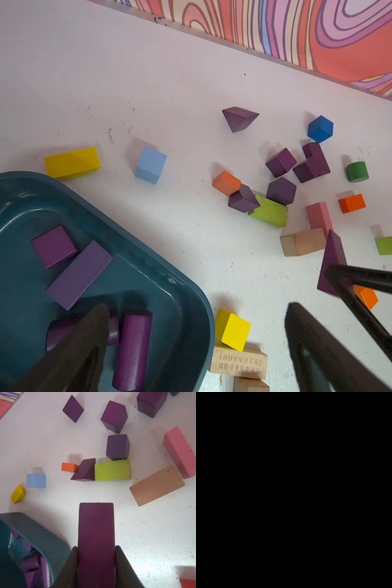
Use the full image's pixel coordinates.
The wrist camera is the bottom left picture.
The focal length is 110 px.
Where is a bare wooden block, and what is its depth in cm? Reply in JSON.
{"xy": [156, 485], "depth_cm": 14.8}
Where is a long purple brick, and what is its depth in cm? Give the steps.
Pixel: (96, 528)
Edge pixels: (78, 545), (114, 545)
Size in pixels = 114 - 78 = 36 px
Actual size ~ 3.1 cm
Depth = focal length * actual size / size in pixels = 110 * 3.1 / 36 = 9.5 cm
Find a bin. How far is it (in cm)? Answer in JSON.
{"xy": [32, 525], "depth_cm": 25.8}
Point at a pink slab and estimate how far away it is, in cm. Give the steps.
Pixel: (183, 451)
Edge pixels: (168, 431), (194, 475)
Size in pixels = sqrt((194 - 168)**2 + (475 - 431)**2) = 51 px
Actual size ~ 6.1 cm
Depth = focal length * actual size / size in pixels = 110 * 6.1 / 51 = 13.2 cm
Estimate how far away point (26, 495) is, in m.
0.31
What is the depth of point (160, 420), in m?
0.17
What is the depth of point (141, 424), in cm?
18.2
